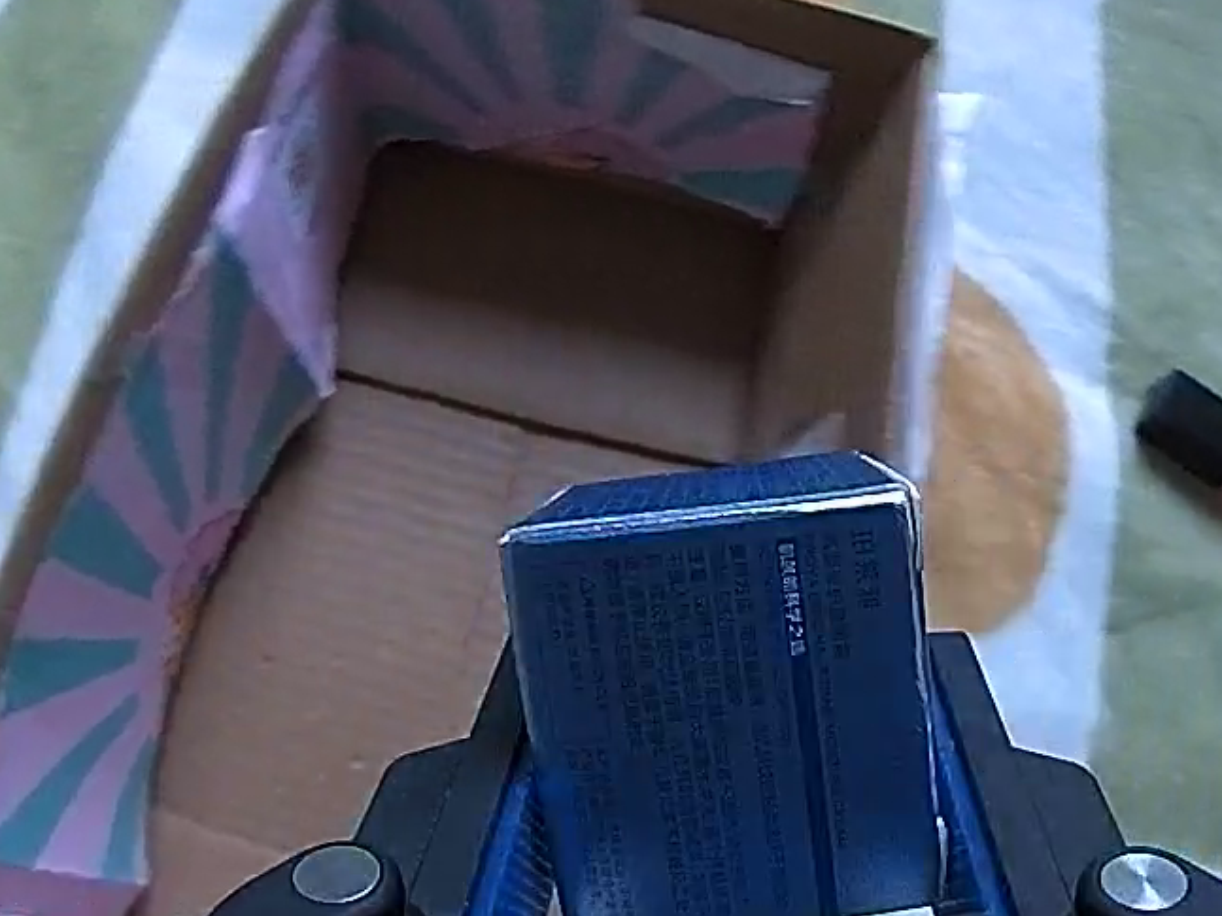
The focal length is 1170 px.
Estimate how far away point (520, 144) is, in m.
0.37
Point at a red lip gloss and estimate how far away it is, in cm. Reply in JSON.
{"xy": [1188, 427], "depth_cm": 37.8}
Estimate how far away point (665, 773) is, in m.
0.10
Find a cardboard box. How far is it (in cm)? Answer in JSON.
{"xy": [537, 325], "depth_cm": 35.6}
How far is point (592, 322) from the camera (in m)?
0.36
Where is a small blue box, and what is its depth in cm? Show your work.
Location: (716, 641)
Edges: (527, 725), (925, 674)
Span in the image = √((925 - 527)² + (725 - 674)²) = 401 px
Actual span ≈ 3.4 cm
Depth = focal length × actual span / span in the image = 1170 × 3.4 / 401 = 9.9 cm
